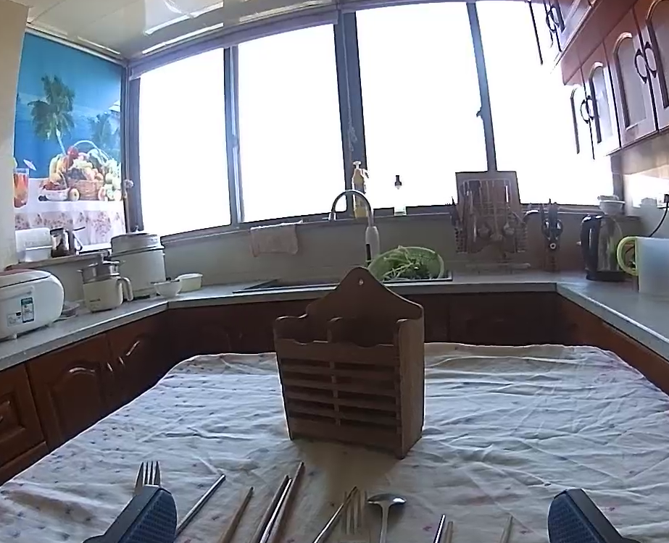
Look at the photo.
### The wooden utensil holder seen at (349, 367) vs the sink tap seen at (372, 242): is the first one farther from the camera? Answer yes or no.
No.

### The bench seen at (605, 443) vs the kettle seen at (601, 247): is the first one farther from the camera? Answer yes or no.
No.

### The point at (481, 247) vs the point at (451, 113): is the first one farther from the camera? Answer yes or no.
No.

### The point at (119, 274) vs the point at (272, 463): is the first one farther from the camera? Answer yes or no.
Yes.

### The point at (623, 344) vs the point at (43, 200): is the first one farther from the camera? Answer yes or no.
No.

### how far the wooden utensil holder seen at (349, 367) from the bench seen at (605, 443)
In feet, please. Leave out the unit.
0.9

